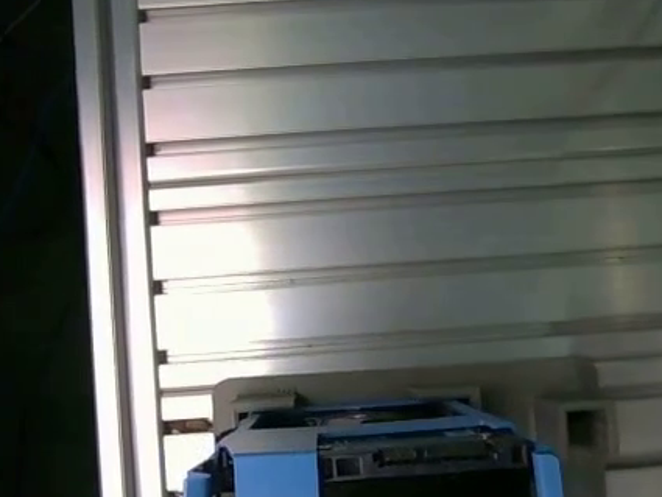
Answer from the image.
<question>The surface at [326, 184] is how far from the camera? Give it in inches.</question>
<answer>14.2 in</answer>
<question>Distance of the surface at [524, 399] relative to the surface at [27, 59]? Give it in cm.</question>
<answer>118.4 cm</answer>
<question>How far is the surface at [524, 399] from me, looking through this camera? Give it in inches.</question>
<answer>13.4 in</answer>
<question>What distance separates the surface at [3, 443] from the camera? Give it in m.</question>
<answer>1.110 m</answer>
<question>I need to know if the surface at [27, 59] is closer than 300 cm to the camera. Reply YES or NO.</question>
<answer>YES</answer>
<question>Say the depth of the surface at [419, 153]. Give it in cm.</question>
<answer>36.3 cm</answer>
